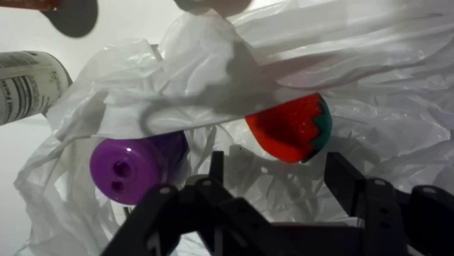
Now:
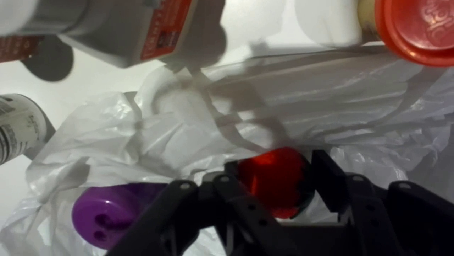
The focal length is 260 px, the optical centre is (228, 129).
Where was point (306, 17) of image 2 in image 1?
out of view
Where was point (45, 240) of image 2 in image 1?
[62, 195]
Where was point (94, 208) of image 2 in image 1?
[115, 154]
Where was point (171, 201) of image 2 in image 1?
on the gripper
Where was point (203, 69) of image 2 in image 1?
[229, 17]
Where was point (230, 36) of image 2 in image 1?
out of view
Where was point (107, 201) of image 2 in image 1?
[127, 148]
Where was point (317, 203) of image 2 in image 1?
hidden
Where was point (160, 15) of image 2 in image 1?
out of view
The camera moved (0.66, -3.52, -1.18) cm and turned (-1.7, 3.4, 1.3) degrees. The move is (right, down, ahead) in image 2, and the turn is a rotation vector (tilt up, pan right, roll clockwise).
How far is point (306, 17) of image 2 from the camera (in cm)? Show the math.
In image 1: out of view, so can't triangulate
Depth by eye ≈ 15.1 cm
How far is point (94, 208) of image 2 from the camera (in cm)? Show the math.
In image 1: (115, 154)
Lens distortion: small
Without the rotation = (115, 154) rotated by (1.7, -3.4, -1.3) degrees = (97, 150)
Parallax in y = 150 − 208 = -58 px
Pixels from centre = 150 − 129 = 21 px
Depth = (focal length × move down − pixels from centre × move ahead) ÷ parallax = (260 × (-3.52) − 21 × (-1.18)) ÷ (-58) = (-915.2 − (-24.78)) ÷ (-58) = -890.42 ÷ (-58) = 15.4 cm
